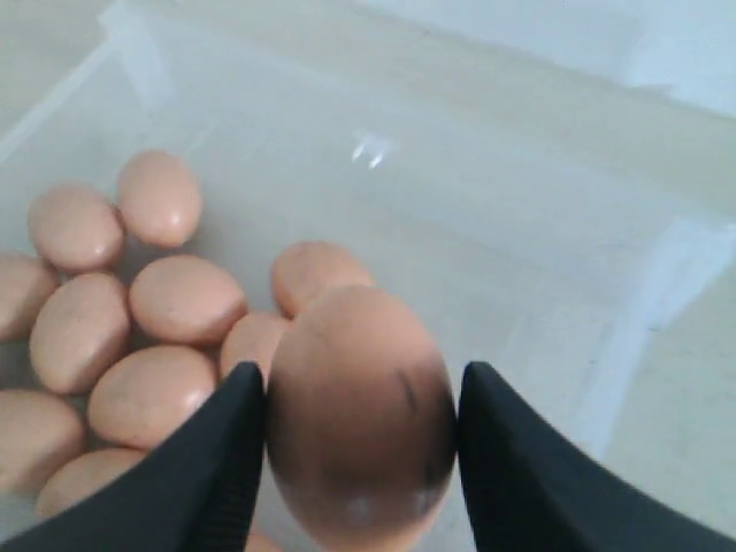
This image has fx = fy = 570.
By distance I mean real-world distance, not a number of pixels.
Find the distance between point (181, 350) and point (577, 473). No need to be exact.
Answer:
207 mm
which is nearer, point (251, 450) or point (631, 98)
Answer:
point (251, 450)
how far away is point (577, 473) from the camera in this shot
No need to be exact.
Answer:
76 mm
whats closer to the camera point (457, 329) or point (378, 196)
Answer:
point (457, 329)
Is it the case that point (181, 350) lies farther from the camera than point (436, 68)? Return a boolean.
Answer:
false
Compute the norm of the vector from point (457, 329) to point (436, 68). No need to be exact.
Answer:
199 mm
